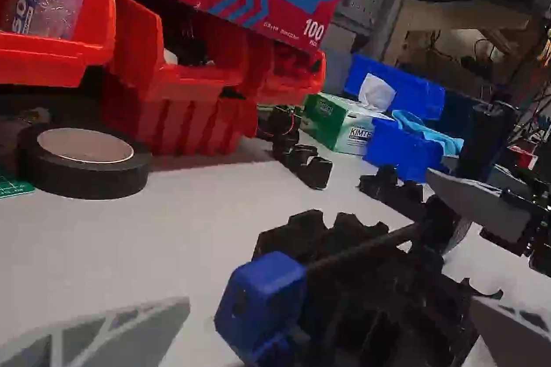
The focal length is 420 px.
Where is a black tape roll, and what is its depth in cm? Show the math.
Location: (67, 161)
Endpoints: (16, 158), (149, 166)
Apparent size = sqrt((149 - 16)^2 + (166 - 158)^2) = 133 px
Physical size ≈ 10.3 cm
Distance = focal length * physical size / apparent size = 420 * 10.3 / 133 = 32.5 cm
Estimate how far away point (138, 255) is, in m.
0.28
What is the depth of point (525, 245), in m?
0.29
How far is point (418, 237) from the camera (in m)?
0.33
